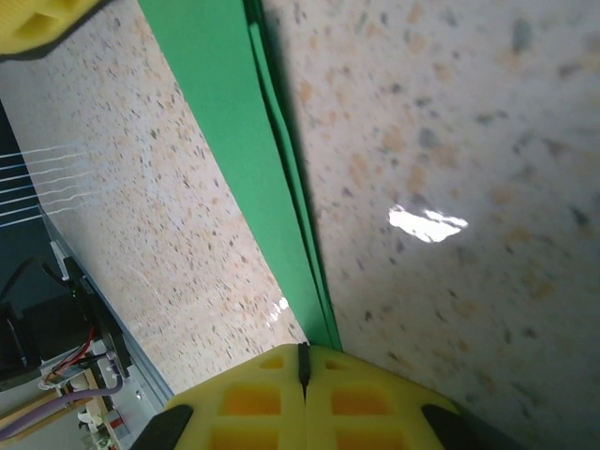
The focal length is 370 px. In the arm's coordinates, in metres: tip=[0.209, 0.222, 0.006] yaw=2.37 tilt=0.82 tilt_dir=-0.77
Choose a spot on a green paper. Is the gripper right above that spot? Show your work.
Green paper: pixel (202, 37)
Spot straight below the gripper: (315, 359)
Error right in the image ~ -0.032 m
Error up in the image ~ 0.075 m
Image right, in the arm's axes = (cos(yaw), sin(yaw)) = (cos(2.37), sin(2.37)) = (-0.717, 0.697)
Image up, in the arm's axes = (-sin(yaw), cos(yaw)) = (-0.697, -0.717)
Move = error right * image right + error up * image up = -0.032 * (-0.717, 0.697) + 0.075 * (-0.697, -0.717) = (-0.029, -0.076) m
Goal = tip + move = (0.209, 0.222) + (-0.029, -0.076) = (0.180, 0.146) m
Length of the move = sqrt((-0.029)**2 + (-0.076)**2) = 0.081 m
Lined up (within 0.02 m)? 0.081 >= 0.02, so no
